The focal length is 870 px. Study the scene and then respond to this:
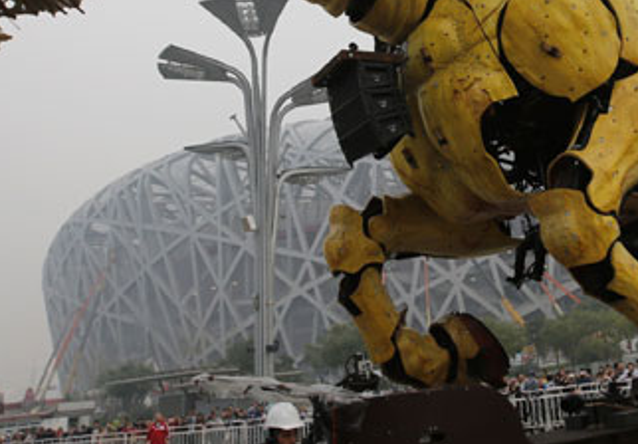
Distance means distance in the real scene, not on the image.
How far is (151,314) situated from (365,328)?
69547 millimetres

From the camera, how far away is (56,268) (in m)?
85.9

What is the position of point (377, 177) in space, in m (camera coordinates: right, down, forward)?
(4.41, -3.31, 63.90)

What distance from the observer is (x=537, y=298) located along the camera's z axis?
60.5m

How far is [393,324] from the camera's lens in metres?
5.48

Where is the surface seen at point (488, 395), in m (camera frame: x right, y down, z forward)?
(0.81, 0.81, 4.14)

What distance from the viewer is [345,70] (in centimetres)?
498

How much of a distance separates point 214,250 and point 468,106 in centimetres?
6648

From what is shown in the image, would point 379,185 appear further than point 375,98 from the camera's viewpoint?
Yes

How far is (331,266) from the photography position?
5.64 metres

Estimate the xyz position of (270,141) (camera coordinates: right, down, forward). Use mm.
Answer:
(-1182, -2114, 22903)

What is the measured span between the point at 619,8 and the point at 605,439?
2.49 m

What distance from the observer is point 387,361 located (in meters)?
5.50

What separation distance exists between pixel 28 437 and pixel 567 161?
2811 cm

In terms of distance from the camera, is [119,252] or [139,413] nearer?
[139,413]

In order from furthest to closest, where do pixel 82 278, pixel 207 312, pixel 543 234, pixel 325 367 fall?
pixel 82 278, pixel 207 312, pixel 325 367, pixel 543 234

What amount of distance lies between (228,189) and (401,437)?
68874 mm

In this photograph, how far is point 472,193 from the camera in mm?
5184

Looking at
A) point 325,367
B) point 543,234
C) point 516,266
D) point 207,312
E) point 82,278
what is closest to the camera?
point 543,234

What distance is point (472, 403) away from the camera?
4118 millimetres

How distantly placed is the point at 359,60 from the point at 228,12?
18.5 m

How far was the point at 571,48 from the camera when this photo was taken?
15.5ft

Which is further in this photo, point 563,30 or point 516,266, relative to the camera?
point 516,266
